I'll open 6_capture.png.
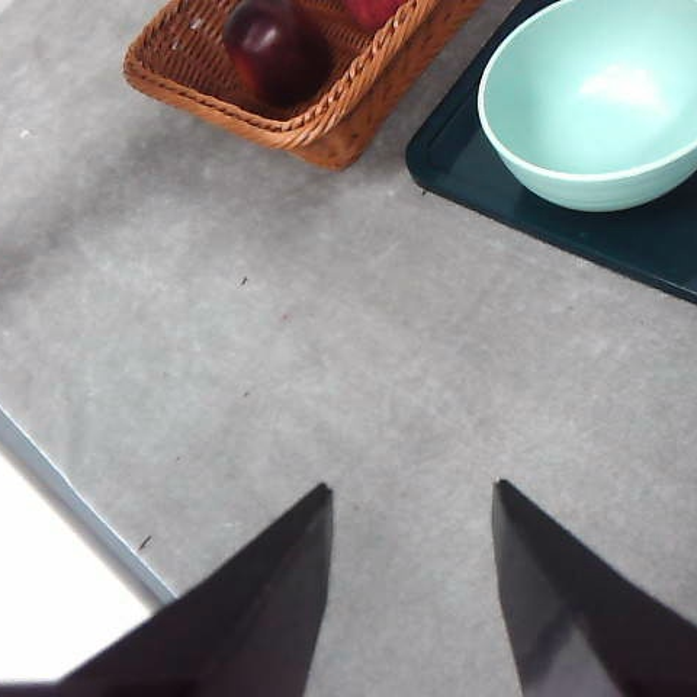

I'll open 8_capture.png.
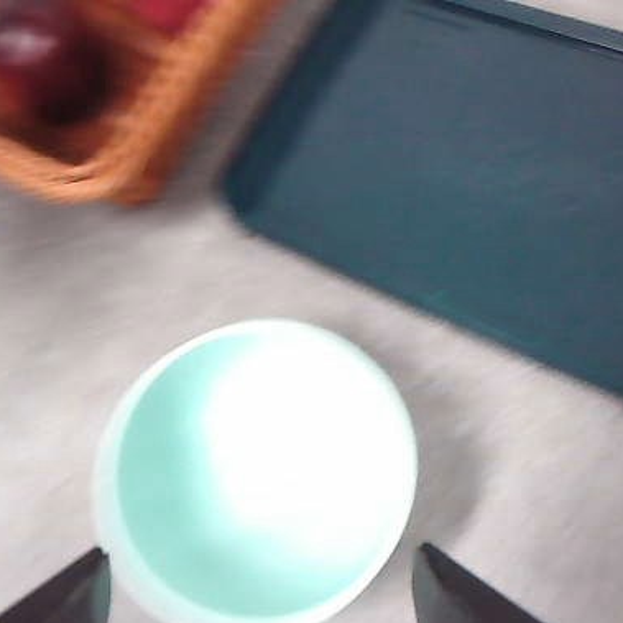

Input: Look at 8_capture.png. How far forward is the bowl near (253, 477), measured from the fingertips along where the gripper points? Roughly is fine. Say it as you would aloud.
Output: eighteen centimetres
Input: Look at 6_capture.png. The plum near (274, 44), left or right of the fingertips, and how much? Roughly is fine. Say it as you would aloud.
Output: eight centimetres to the left
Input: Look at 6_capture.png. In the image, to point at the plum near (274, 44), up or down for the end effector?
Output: up
